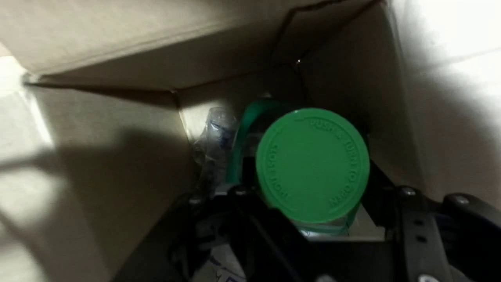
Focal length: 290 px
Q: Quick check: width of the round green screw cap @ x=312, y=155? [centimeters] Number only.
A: 6
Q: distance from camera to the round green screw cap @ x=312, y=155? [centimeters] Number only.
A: 14
